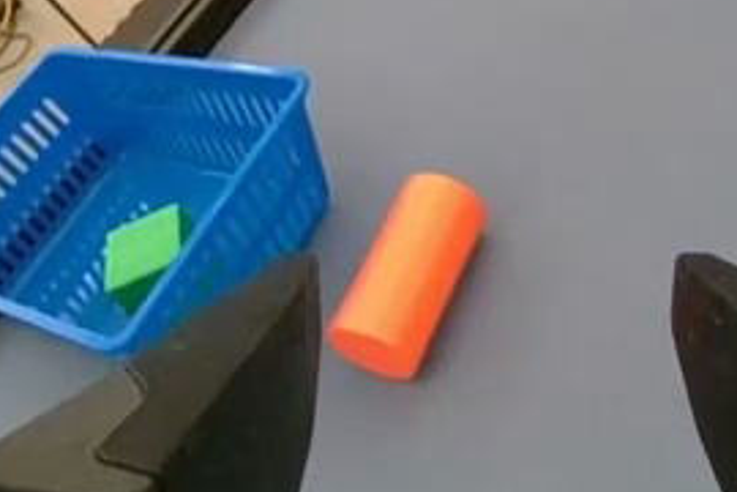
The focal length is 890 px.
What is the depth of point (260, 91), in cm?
32.3
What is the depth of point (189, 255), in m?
0.272
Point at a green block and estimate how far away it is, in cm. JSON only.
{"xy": [143, 244], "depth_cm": 31.9}
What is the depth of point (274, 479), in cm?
8.7
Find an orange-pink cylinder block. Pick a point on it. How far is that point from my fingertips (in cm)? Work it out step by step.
Where the fingertips would meet: at (498, 305), depth: about 11.0 cm
Orange-pink cylinder block: at (408, 277), depth: about 27.2 cm
Ahead = object depth - fingertip depth = 27.2 - 11.0 = 16.2 cm
Right of the fingertips: about -1.3 cm
Down from the fingertips: about 2.0 cm
Straight-line distance = sqrt(ahead^2 + right^2 + down^2) = sqrt(16.2^2 + (-1.3)^2 + 2.0^2) = 16.4 cm
